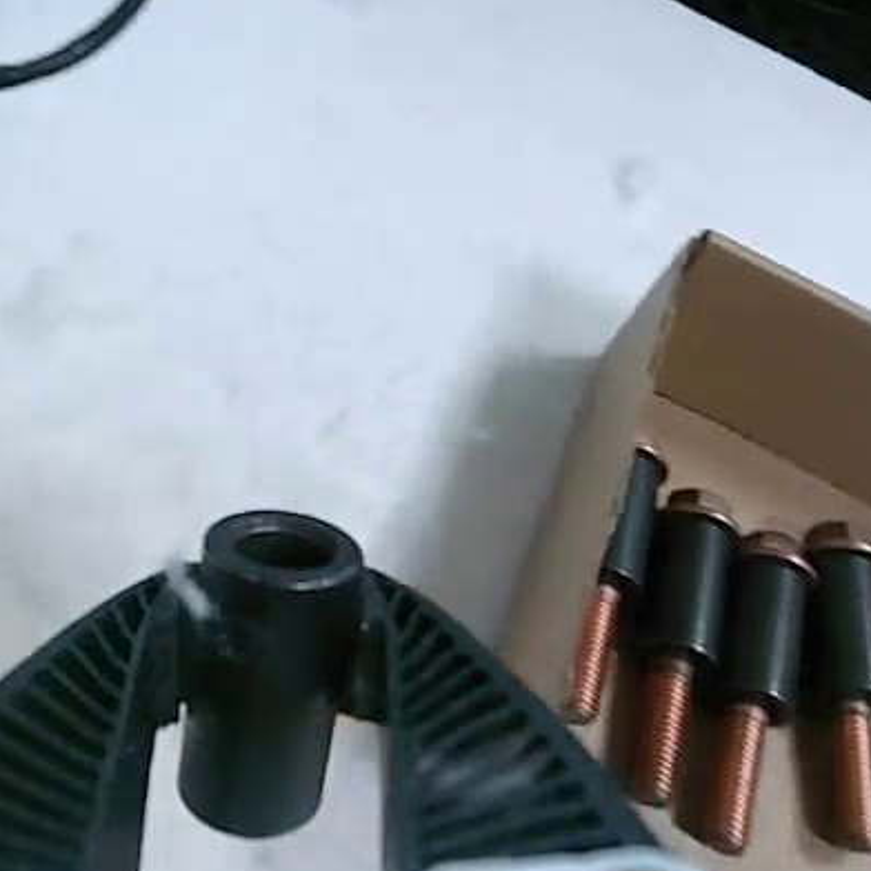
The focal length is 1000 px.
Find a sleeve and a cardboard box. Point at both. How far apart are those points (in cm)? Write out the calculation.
Sleeve: pixel (269, 687), depth ≈ 12.2 cm
Cardboard box: pixel (814, 365), depth ≈ 24.6 cm
Gap in the image plane ≈ 13.8 cm
Depth gap = 24.6 - 12.2 = 12.4 cm
Distance = √(gap in the image plane² + depth gap²) = √(13.8² + 12.4²) = 18.6 cm
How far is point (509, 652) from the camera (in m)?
0.207
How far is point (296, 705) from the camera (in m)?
0.124
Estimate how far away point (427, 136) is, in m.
0.311
